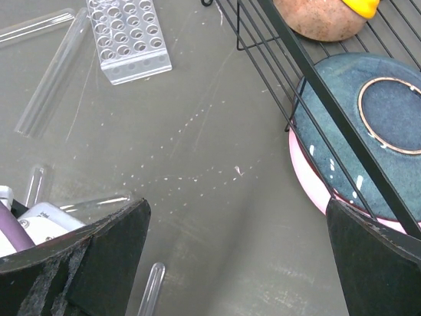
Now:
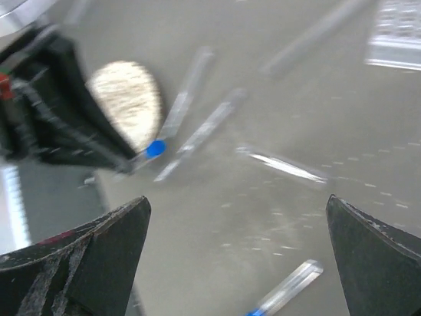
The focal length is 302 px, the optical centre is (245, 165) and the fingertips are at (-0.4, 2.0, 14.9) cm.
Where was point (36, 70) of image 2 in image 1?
out of view
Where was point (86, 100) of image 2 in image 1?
out of view
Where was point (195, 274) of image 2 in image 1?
out of view
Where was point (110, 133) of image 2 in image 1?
out of view
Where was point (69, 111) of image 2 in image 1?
out of view
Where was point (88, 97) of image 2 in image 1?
out of view
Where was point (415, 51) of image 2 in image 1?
[141, 62]
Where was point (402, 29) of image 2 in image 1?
[122, 48]
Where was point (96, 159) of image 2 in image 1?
out of view
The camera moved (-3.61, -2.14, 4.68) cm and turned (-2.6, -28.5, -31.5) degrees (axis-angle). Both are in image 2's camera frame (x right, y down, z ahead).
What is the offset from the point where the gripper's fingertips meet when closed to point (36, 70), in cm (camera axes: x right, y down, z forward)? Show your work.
In image 1: out of view, so can't triangulate
Estimated depth ≈ 20.5 cm
Right of the camera ≈ -14.4 cm
Down from the camera ≈ -6.6 cm
From the fingertips = (right, down, depth) - fingertips = (-14.4, -6.6, 20.5) - (-0.4, 2.0, 14.9) = (-14.0, -8.6, 5.6) cm
Between the fingers? no
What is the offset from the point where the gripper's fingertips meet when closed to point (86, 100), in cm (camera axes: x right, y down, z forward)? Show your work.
In image 1: out of view, so can't triangulate
Estimated depth ≈ 25.2 cm
Right of the camera = (x - centre x) · depth / focal length = (86 - 245) · 25.2 / 302 = -13.3 cm
Down from the camera = (y - centre y) · depth / focal length = (100 - 165) · 25.2 / 302 = -5.4 cm
From the fingertips = (right, down, depth) - fingertips = (-13.3, -5.4, 25.2) - (-0.4, 2.0, 14.9) = (-12.9, -7.4, 10.3) cm
Between the fingers? no
